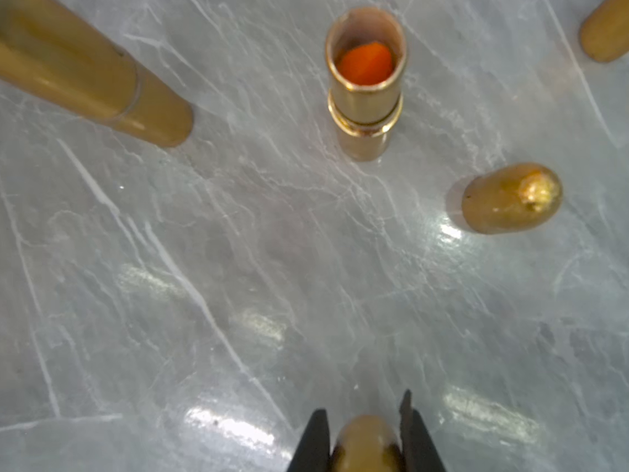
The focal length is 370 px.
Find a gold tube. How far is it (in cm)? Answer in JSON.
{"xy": [0, 23], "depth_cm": 6.3}
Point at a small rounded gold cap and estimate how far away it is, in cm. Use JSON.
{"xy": [512, 200], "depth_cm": 9.8}
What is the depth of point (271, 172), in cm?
13.0
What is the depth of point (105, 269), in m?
0.127
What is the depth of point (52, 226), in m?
0.128
